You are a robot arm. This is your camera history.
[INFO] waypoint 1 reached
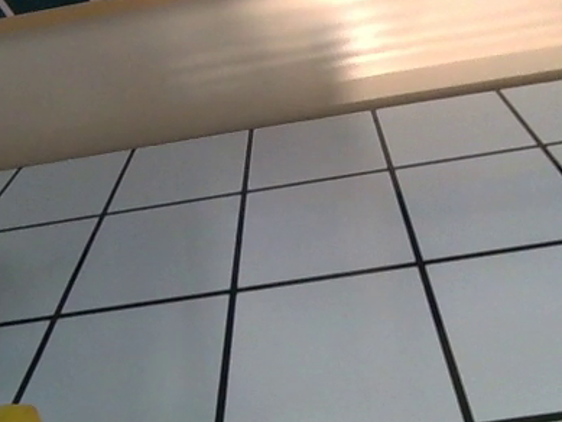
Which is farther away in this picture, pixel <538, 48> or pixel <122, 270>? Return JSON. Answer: {"value": "pixel <538, 48>"}
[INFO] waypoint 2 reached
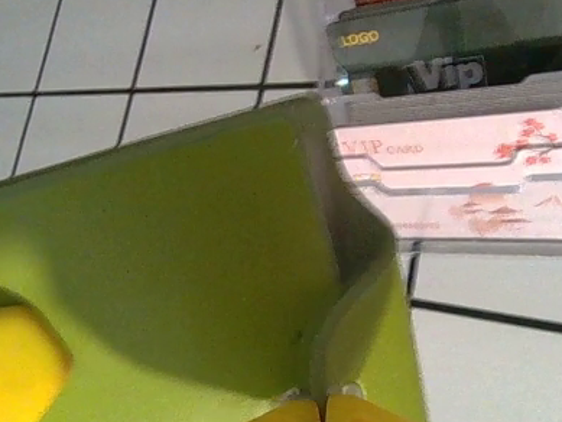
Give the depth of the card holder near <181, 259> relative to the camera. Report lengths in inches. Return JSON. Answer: {"value_in": 3.6}
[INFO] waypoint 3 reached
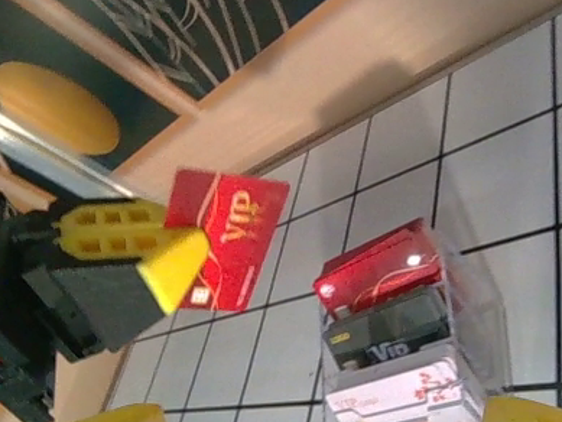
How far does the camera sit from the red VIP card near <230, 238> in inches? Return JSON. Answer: {"value_in": 10.8}
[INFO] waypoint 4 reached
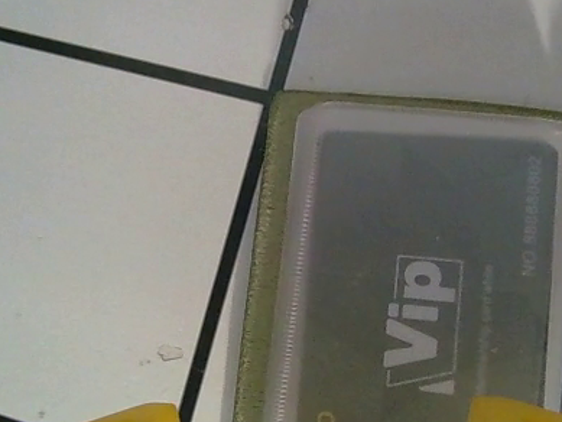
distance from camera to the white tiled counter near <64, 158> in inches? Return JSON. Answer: {"value_in": 6.1}
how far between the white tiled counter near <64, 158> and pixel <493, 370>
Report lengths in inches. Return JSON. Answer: {"value_in": 4.8}
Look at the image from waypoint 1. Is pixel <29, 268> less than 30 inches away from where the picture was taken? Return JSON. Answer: {"value": true}
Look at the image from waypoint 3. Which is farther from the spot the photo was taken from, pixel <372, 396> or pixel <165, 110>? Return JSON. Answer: {"value": "pixel <165, 110>"}
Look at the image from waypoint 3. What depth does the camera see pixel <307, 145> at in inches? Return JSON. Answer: {"value_in": 26.9}
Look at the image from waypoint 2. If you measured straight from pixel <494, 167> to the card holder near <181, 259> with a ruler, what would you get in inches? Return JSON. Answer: {"value_in": 5.6}
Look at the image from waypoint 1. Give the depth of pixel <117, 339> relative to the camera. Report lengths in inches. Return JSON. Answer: {"value_in": 11.5}
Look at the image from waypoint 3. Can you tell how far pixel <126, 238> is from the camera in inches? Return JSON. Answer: {"value_in": 10.1}
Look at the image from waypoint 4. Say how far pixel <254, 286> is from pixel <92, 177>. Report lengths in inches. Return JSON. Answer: {"value_in": 2.1}
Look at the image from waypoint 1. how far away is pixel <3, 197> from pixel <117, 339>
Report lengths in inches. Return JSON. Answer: {"value_in": 8.7}
